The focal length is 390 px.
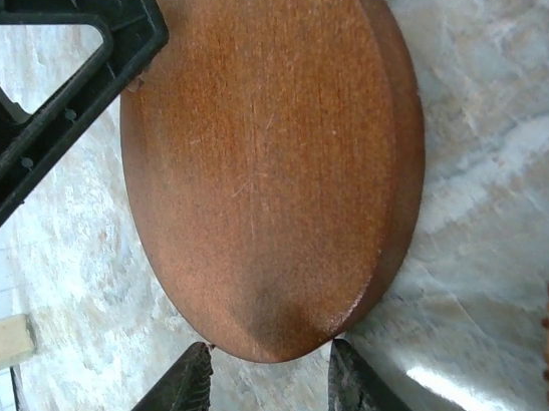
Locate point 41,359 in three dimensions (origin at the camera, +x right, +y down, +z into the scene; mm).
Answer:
(-242, 160, 392)

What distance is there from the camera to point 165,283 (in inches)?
5.33

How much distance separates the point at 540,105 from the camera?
2.35 inches

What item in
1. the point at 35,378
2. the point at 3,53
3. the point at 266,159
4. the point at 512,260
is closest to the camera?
the point at 512,260

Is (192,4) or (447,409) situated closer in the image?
(447,409)

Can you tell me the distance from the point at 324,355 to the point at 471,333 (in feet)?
0.13

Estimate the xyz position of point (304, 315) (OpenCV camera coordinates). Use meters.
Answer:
(0.007, 0.024, 0.087)

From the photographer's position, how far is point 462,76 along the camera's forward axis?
67 millimetres

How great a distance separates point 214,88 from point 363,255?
0.06 meters

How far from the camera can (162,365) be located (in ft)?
0.57

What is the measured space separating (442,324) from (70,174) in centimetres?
21.7

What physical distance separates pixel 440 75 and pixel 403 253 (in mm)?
33

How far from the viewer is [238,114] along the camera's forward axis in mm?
93

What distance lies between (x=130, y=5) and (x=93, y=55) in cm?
1.4

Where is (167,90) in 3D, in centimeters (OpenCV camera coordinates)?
(-3.2, -3.4, 11.5)

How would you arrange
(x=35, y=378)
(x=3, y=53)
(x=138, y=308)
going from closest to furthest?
1. (x=138, y=308)
2. (x=3, y=53)
3. (x=35, y=378)

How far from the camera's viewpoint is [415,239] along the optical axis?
3.03 inches

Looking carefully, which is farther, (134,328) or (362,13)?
(134,328)

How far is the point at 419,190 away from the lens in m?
0.07

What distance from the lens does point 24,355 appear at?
399 mm

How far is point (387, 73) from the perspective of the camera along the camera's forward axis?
67 mm

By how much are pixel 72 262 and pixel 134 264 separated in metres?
0.10

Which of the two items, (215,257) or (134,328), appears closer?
(215,257)
